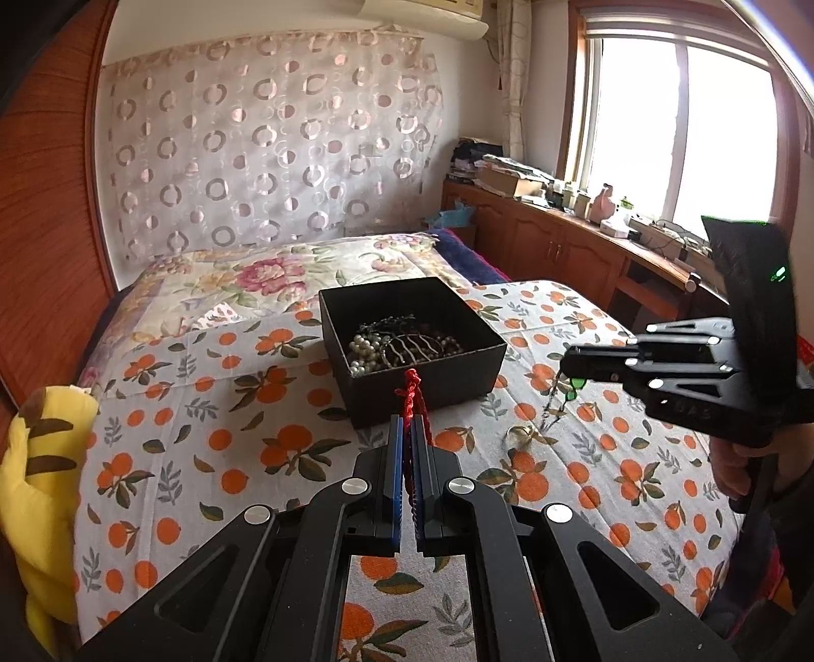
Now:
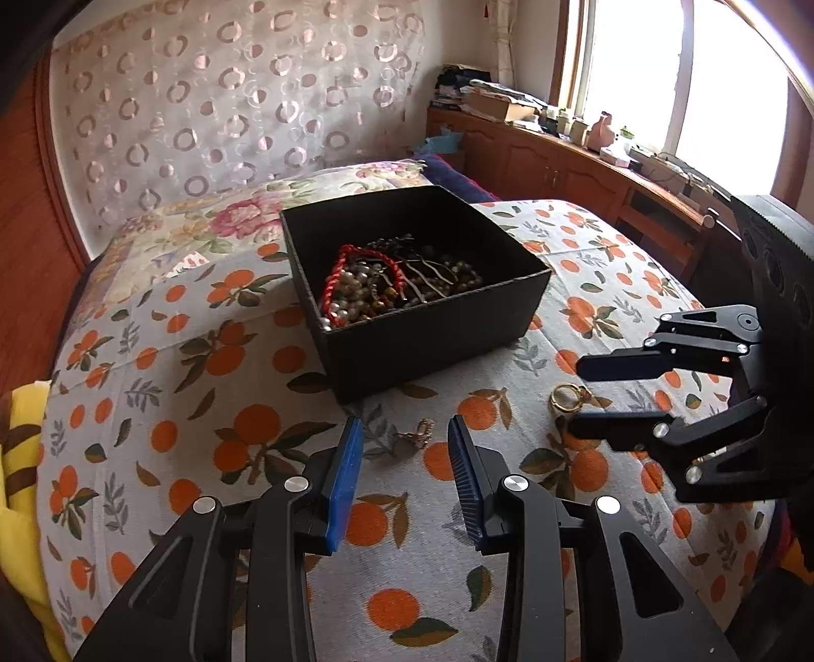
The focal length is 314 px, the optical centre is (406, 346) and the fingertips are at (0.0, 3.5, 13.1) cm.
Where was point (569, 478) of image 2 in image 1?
[515, 491]
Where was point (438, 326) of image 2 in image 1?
[423, 381]
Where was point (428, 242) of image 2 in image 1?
[426, 321]
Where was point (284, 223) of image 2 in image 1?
[322, 300]
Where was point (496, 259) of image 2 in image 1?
[472, 337]
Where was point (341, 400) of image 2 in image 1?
[355, 426]
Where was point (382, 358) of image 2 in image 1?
[385, 399]
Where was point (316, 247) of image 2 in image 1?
[343, 320]
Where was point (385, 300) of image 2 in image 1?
[391, 362]
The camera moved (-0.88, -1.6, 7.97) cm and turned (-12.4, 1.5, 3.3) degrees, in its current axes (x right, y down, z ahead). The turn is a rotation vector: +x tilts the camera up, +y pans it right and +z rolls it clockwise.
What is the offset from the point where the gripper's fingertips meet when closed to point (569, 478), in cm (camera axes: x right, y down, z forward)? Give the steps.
Match in image 1: (515, 491)
Lens distortion: large, but it mostly cancels out here
Without the rotation = (515, 491) rotated by (12.4, -1.5, -3.3) degrees = (504, 409)
Parallax in y = 409 - 478 = -69 px
Pixels from centre = 409 - 346 = 63 px
Depth = (focal length * move down - pixels from centre * move ahead) / parallax = (314 * (-1.6) - 63 * 7.97) / (-69) = (-502.4 - 502.11) / (-69) = -1004.51 / (-69) = 14.6 cm
Right of the camera ≈ 9.1 cm
Down from the camera ≈ 7.4 cm
Offset = (right, down, depth) - fingertips = (9.1, 7.4, 14.6) - (0.0, 3.5, 13.1) = (9.1, 3.9, 1.5) cm
Between the fingers? no
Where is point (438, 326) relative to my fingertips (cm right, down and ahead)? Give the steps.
Match in image 1: (423, 381)
Lens distortion: small
Without the rotation = (423, 381) rotated by (12.4, -1.5, -3.3) degrees = (415, 312)
Parallax in x = 415 - 438 = -23 px
Pixels from centre = 415 - 406 = 9 px
Depth = (focal length * move right - pixels from centre * move ahead) / parallax = (314 * (-0.88) - 9 * 7.97) / (-23) = (-276.32 - 71.73) / (-23) = -348.05 / (-23) = 15.1 cm
Right of the camera = (x - centre x) * depth / focal length = (438 - 406) * 15.1 / 314 = 1.5 cm
Down from the camera = (y - centre y) * depth / focal length = (326 - 346) * 15.1 / 314 = -1.0 cm
Offset = (right, down, depth) - fingertips = (1.5, -1.0, 15.1) - (0.0, 3.5, 13.1) = (1.5, -4.5, 2.0) cm
Between the fingers? no
